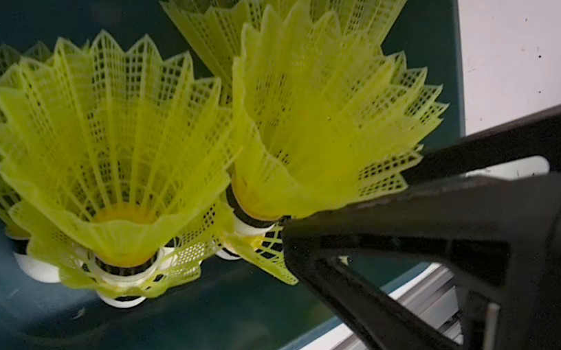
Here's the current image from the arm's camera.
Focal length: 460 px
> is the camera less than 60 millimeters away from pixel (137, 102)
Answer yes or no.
No
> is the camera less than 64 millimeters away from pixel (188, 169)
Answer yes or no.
No
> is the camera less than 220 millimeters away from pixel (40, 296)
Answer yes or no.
Yes
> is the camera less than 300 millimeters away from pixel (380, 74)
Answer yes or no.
Yes
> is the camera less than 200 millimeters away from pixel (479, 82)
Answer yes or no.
No
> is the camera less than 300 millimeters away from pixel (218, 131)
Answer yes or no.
Yes
